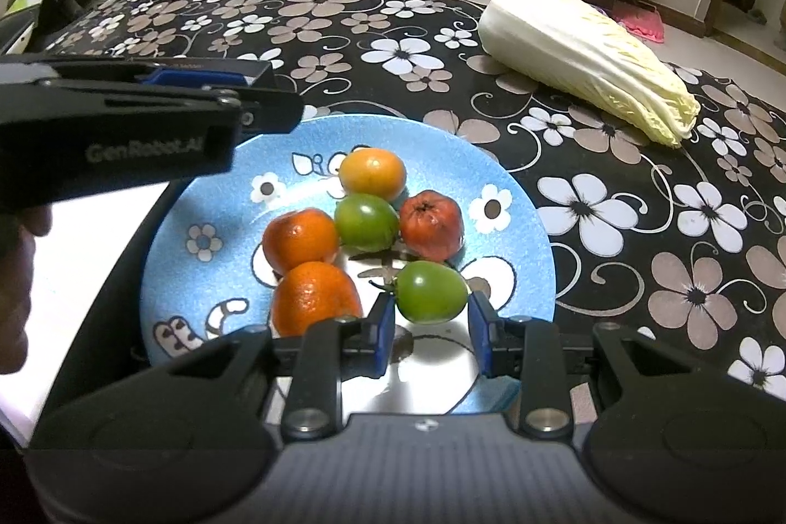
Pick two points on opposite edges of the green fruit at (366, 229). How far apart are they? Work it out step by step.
True span: about 3.0 cm
Edge pixels: (366, 194), (366, 251)
Span in pixels = 251 - 194 = 57 px
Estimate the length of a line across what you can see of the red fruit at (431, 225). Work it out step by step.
True span: about 3.1 cm
Edge pixels: (400, 225), (463, 225)
Span in pixels = 463 - 400 = 63 px
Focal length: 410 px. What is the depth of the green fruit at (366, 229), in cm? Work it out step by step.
Depth = focal length * true span / span in pixels = 410 * 3.0 / 57 = 21.6 cm
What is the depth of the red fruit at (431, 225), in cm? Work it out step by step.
Depth = focal length * true span / span in pixels = 410 * 3.1 / 63 = 20.2 cm
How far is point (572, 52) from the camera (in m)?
0.30
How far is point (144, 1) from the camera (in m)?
0.52
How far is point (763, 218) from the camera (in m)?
0.26
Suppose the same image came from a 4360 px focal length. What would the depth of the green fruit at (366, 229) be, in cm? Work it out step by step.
Depth = focal length * true span / span in pixels = 4360 * 3.0 / 57 = 229.5 cm
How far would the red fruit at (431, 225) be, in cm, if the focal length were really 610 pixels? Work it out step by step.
Depth = focal length * true span / span in pixels = 610 * 3.1 / 63 = 30.0 cm
